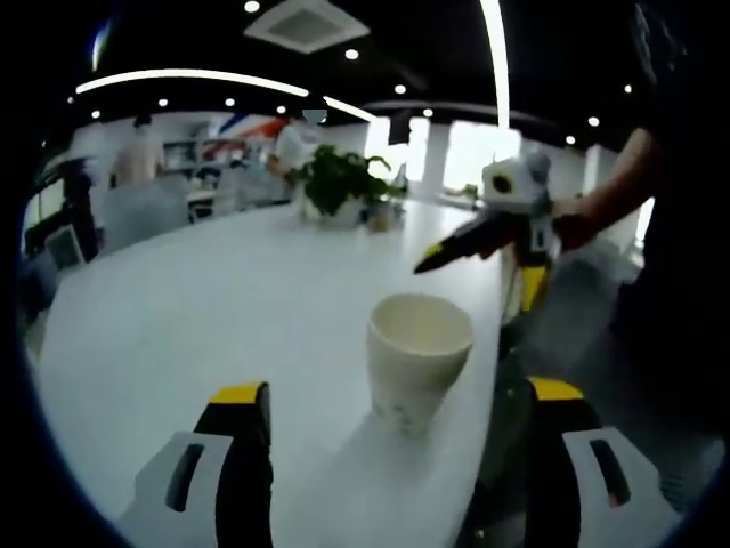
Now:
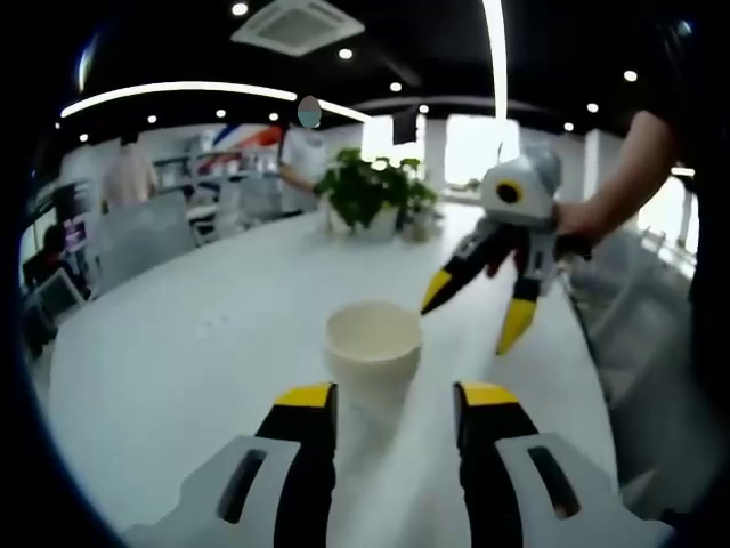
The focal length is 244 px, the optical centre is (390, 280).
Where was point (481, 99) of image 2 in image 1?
[484, 107]
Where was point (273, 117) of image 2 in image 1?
[280, 110]
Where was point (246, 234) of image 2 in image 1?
[236, 216]
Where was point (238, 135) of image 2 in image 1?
[245, 125]
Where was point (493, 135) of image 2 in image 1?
[494, 143]
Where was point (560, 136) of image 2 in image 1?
[562, 149]
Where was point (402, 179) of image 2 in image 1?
[365, 174]
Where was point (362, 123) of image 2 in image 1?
[367, 123]
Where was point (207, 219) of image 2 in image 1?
[205, 203]
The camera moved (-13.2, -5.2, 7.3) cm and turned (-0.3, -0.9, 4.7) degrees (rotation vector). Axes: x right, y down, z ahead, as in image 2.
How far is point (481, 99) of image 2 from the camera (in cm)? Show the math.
Same point in image 1: (484, 107)
Lens distortion: too large to triangulate
Depth ≈ 329.8 cm
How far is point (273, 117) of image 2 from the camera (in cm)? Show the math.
Same point in image 1: (280, 110)
Lens distortion: too large to triangulate
Depth ≈ 431.7 cm
